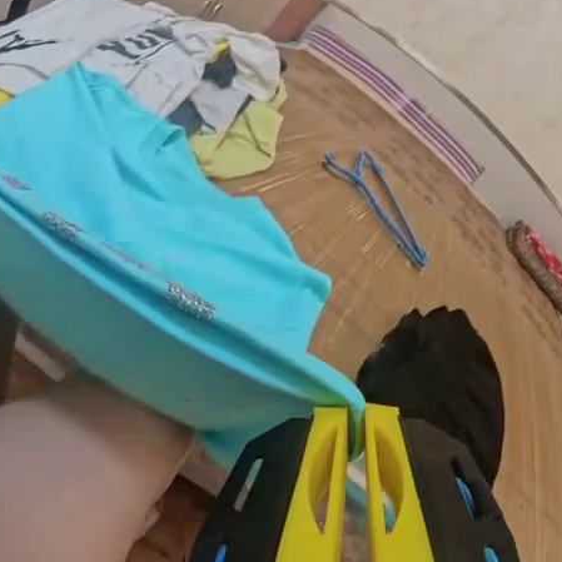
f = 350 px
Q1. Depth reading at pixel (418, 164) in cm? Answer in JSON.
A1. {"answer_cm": 145.3}

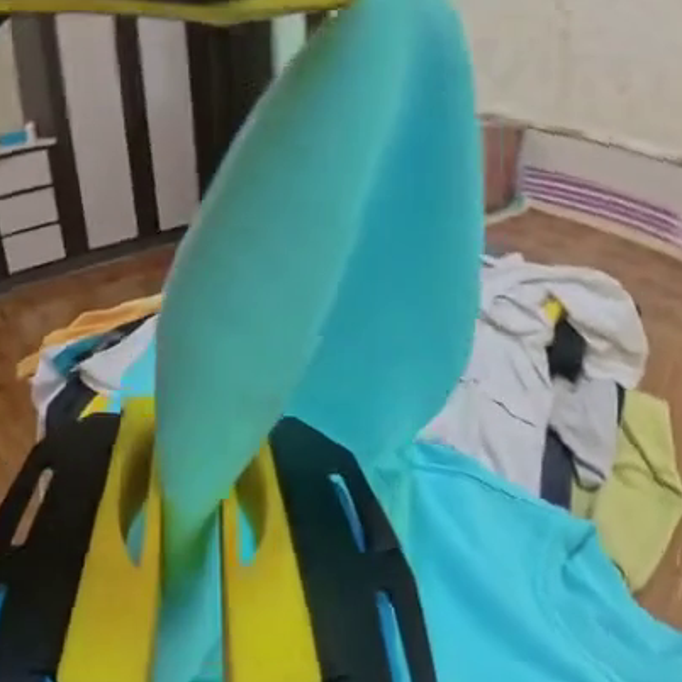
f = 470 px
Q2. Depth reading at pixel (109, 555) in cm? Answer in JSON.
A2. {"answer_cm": 6.5}

